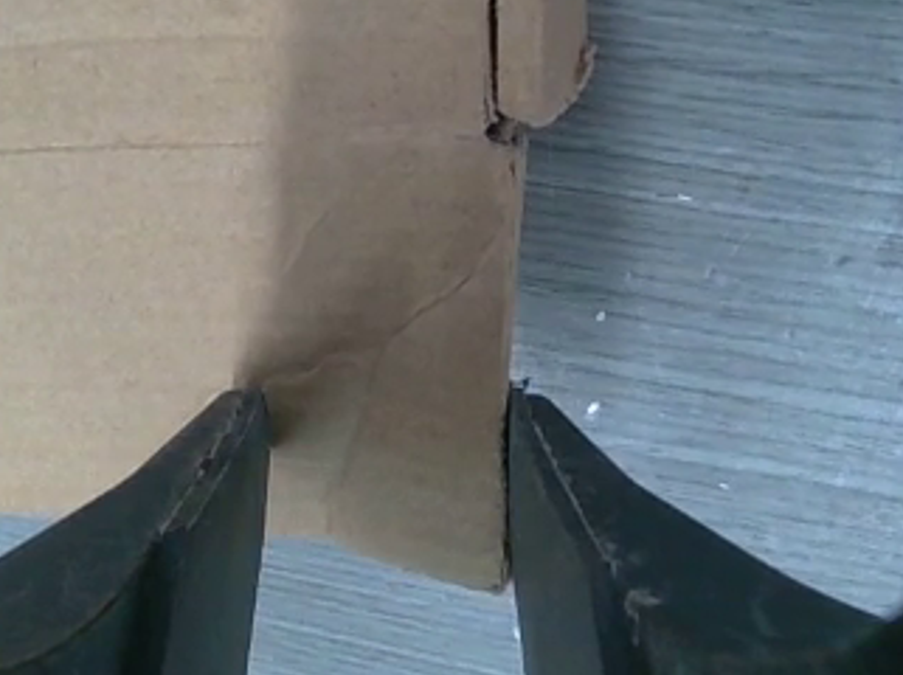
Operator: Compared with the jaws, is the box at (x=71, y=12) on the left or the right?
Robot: Left.
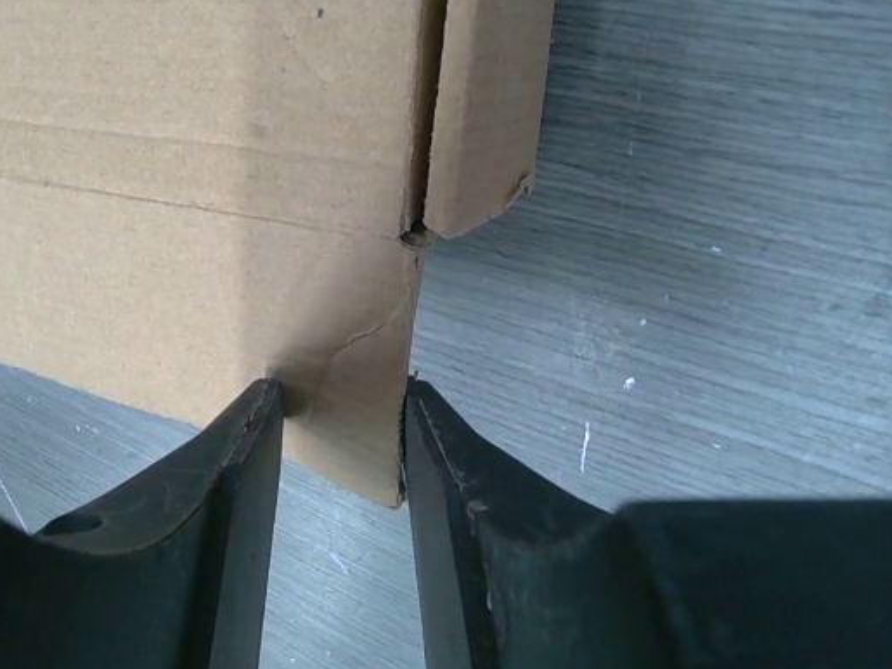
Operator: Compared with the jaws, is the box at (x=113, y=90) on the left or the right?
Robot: Left.
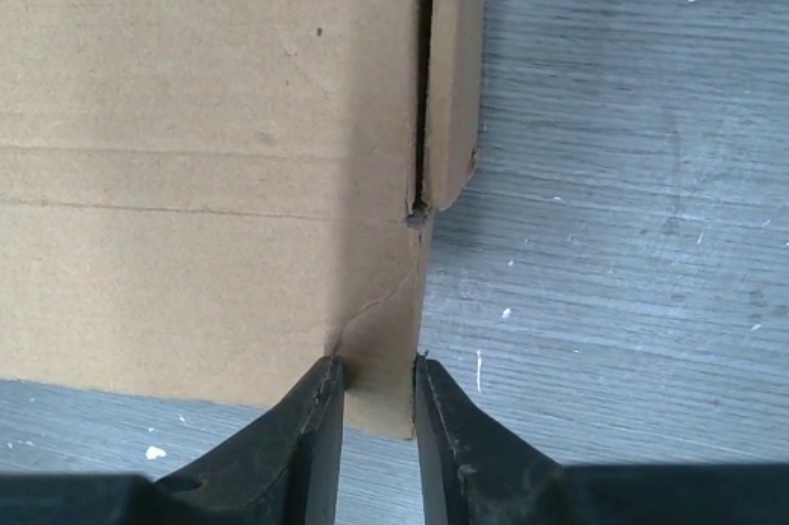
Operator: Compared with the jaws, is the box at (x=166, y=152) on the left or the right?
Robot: Left.
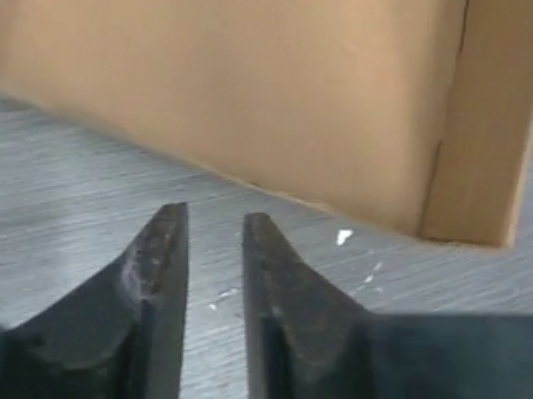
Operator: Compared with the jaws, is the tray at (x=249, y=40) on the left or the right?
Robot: Right.
